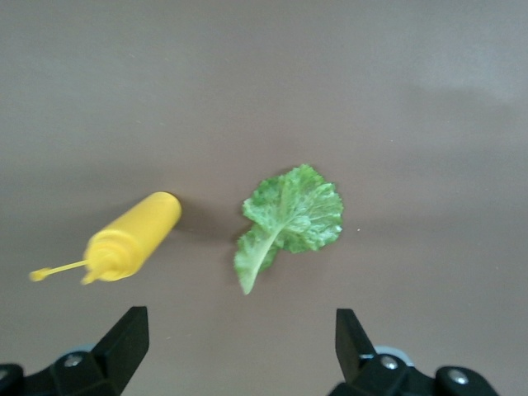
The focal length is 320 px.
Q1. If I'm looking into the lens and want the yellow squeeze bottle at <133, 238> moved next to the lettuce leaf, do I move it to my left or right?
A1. left

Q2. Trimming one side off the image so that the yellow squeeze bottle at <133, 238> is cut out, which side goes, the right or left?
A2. left

